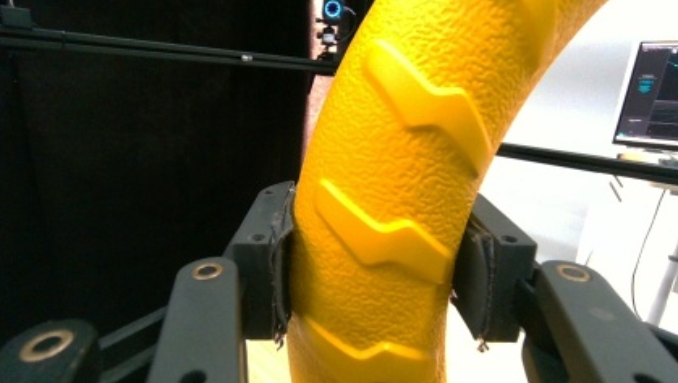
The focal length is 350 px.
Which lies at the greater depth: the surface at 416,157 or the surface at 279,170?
The surface at 279,170.
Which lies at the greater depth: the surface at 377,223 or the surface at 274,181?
The surface at 274,181.
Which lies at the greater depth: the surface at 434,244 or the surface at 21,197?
The surface at 21,197.
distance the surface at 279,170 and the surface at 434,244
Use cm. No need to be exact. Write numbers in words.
One hundred thirty-two centimetres.
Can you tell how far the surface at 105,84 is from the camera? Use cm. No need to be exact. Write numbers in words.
Eighty-seven centimetres.
